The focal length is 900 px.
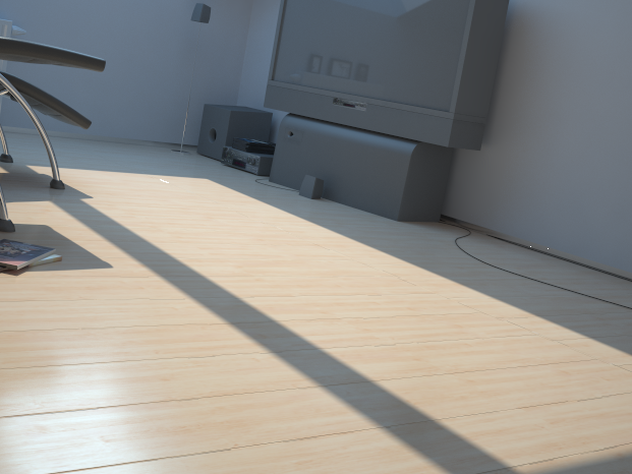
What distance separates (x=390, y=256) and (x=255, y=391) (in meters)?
2.12

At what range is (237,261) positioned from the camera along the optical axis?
354 cm

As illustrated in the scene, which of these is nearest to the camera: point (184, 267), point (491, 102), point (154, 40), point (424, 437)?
point (424, 437)

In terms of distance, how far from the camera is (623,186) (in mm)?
4771

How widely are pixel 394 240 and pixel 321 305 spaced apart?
1.66 metres

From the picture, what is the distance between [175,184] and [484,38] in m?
2.00

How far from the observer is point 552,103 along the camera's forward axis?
202 inches

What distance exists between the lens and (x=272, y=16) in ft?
23.8

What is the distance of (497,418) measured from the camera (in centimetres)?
230

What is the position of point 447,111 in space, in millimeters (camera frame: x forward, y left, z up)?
(5207, -759, 728)

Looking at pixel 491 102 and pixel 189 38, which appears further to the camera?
pixel 189 38

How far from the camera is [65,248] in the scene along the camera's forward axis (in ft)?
10.7

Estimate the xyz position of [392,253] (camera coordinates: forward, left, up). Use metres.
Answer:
(4.31, -0.36, -0.08)

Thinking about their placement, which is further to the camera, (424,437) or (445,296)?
(445,296)

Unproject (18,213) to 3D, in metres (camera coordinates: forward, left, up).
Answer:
(3.73, 1.24, 0.10)

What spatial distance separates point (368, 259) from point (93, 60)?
58.2 inches

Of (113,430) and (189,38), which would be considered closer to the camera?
(113,430)

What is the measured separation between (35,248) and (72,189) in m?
1.52

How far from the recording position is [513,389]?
2.56m

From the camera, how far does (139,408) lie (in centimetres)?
195

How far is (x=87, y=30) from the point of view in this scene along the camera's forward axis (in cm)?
666

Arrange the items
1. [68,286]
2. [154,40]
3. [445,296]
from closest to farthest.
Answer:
1. [68,286]
2. [445,296]
3. [154,40]

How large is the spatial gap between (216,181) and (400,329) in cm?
302
